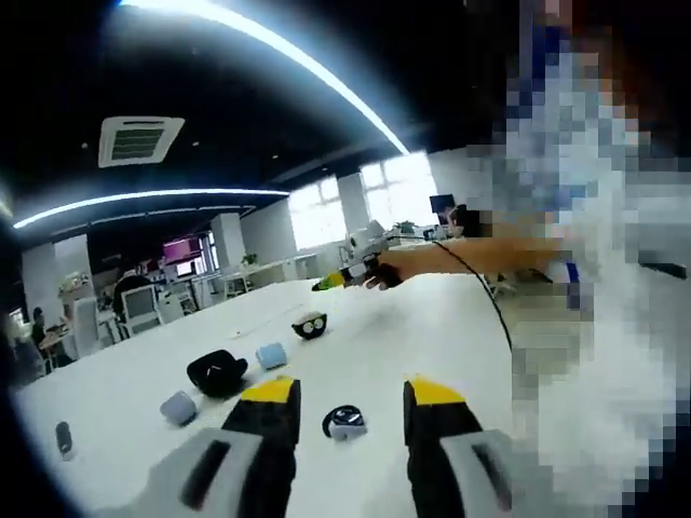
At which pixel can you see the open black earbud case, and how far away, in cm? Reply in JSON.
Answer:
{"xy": [217, 372], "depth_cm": 26.6}

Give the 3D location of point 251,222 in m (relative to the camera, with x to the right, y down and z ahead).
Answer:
(-3.070, -1.574, 6.404)

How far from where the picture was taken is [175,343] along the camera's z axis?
0.509 meters

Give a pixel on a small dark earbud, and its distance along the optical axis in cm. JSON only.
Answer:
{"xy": [344, 421], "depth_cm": 19.2}

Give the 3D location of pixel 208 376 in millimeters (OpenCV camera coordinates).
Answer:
(-205, 147, 258)

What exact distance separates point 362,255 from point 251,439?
17.31 inches

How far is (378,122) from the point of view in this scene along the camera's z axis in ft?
9.091

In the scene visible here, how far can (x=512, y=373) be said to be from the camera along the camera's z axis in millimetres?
201

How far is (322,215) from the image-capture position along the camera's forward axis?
218.47 inches

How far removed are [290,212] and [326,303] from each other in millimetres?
5661

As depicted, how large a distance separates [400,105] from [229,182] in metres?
3.451

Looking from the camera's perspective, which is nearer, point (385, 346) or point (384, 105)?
point (385, 346)

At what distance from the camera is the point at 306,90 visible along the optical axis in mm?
1922

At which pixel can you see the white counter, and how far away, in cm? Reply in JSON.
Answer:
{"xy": [432, 324], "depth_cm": 40.0}

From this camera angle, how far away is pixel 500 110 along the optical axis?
7.195ft

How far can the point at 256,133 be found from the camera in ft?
8.233

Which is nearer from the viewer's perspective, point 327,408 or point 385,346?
point 327,408

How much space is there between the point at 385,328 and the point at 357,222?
4.960 metres

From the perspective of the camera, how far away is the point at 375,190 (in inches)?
194.26
